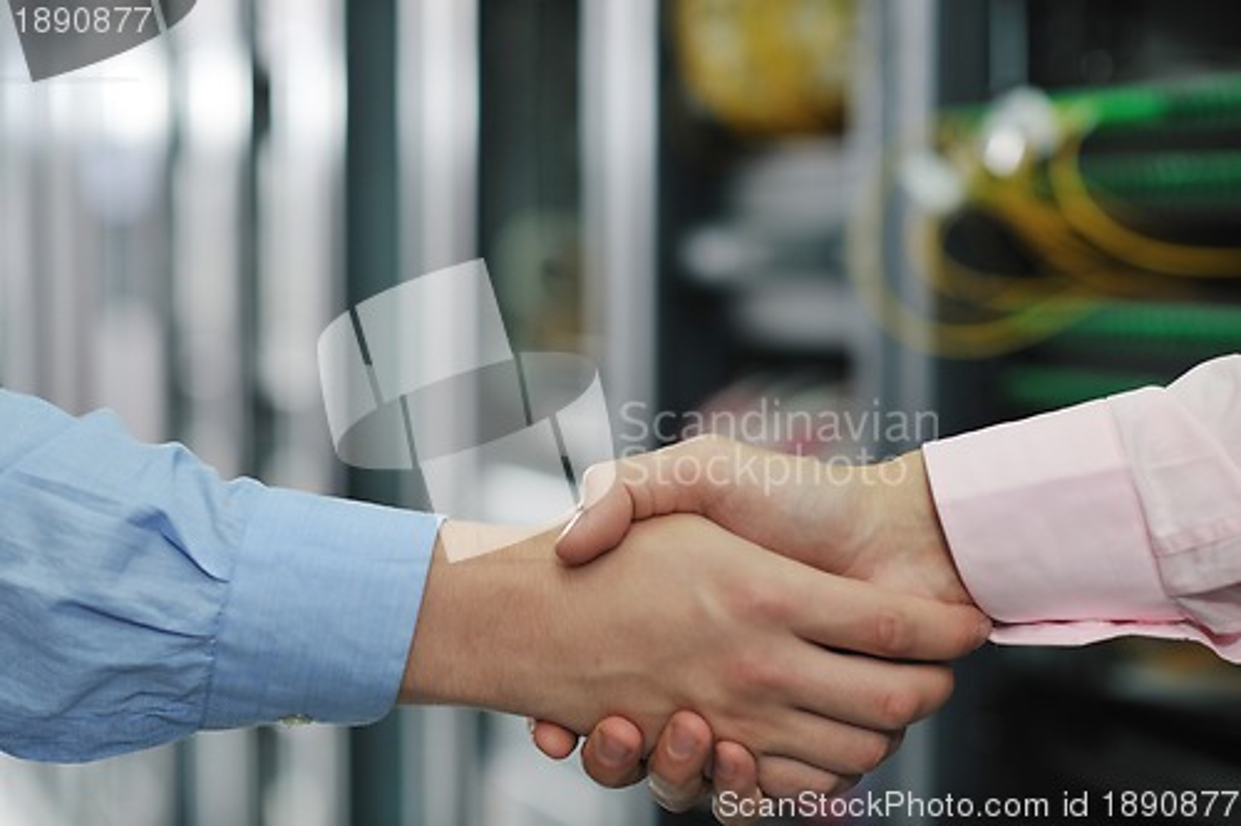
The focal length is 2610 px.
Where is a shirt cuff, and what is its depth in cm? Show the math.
Position in the image: (1048, 524)
Endpoints: (969, 435), (1155, 623)
Span in pixels = √((1155 − 969)² + (623 − 435)²) = 264 px
Physical span ≈ 9.5 cm
Depth = focal length × physical span ÷ span in pixels = 2610 × 9.5 ÷ 264 = 93.9 cm
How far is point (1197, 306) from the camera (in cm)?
106.1
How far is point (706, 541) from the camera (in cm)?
95.0
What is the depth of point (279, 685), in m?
0.920
